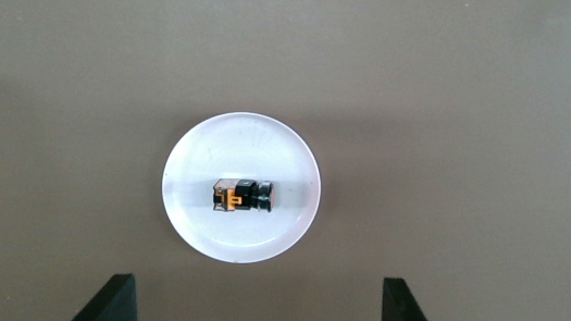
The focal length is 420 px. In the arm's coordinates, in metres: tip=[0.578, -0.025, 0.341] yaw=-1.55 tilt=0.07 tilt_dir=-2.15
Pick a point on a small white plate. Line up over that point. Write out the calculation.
Small white plate: at (250, 146)
Where the gripper would land: (262, 140)
Gap right in the image ≈ -0.013 m
Gap up in the image ≈ -0.007 m
Image right, in the arm's axes = (cos(yaw), sin(yaw)) = (cos(-1.55), sin(-1.55)) = (0.021, -1.000)
Image up, in the arm's axes = (-sin(yaw), cos(yaw)) = (1.000, 0.021)
Move = gap right × image right + gap up × image up = -0.013 × (0.021, -1.000) + (-0.007) × (1.000, 0.021) = (-0.007, 0.013) m
Goal = tip + move = (0.578, -0.025) + (-0.007, 0.013) = (0.571, -0.012) m
Length of the move = √((-0.007)² + 0.013²) = 0.015 m
Lined up to begin with (within 0.02 m)? 0.015 < 0.02, so yes
